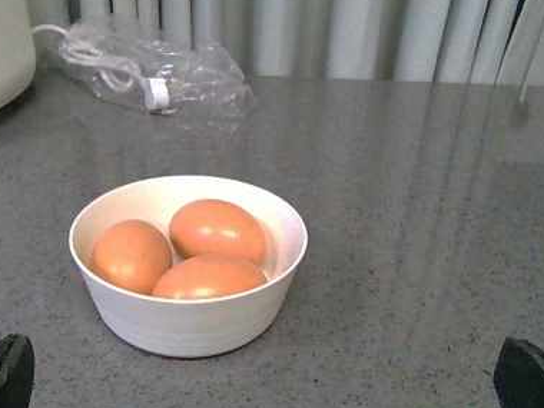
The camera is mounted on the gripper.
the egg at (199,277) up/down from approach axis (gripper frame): down: 3 inches
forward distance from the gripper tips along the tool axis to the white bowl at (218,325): 5 inches
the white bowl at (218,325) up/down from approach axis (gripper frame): down: 4 inches
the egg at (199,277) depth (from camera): 10 inches
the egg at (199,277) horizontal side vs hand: left
